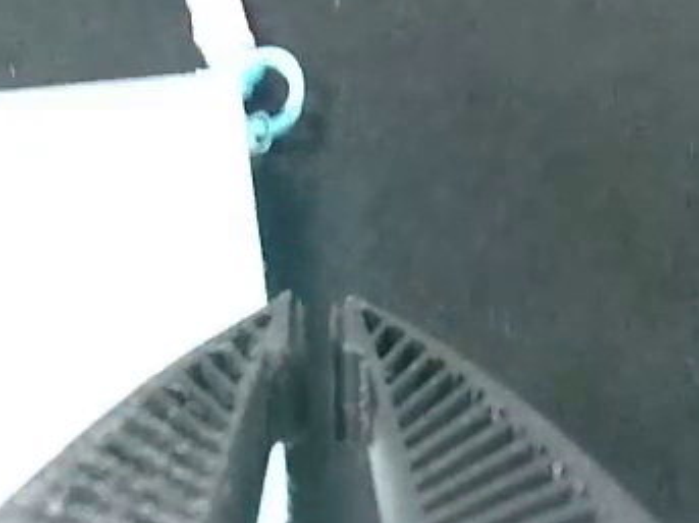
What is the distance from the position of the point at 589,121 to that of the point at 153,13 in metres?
0.121

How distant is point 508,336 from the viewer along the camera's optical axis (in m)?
0.206

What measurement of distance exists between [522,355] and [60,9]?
0.154m

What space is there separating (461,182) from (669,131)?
0.189ft

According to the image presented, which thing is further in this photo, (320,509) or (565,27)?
(565,27)

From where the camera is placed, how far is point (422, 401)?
0.112m

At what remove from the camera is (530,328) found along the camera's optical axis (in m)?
0.207

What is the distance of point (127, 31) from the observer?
246mm

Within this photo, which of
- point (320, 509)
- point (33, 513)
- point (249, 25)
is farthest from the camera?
point (249, 25)

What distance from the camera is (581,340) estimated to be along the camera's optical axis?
0.205 meters

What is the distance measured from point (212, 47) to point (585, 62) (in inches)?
3.93

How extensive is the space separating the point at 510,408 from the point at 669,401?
105 millimetres

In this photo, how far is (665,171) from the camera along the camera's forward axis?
0.226m

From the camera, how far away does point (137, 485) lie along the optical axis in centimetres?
9.7

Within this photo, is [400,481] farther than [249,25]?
No

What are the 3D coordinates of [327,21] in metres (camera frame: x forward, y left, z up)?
(0.250, 0.006, 0.066)

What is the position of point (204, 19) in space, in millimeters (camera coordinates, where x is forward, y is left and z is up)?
(239, 38, 63)

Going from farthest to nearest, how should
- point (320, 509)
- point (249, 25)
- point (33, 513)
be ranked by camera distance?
point (249, 25), point (320, 509), point (33, 513)

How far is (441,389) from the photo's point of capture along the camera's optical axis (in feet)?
0.376

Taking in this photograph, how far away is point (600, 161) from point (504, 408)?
0.445ft

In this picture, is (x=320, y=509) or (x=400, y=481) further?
(x=320, y=509)

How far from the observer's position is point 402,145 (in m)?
0.230

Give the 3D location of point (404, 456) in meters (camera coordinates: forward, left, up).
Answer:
(0.103, -0.006, -0.021)
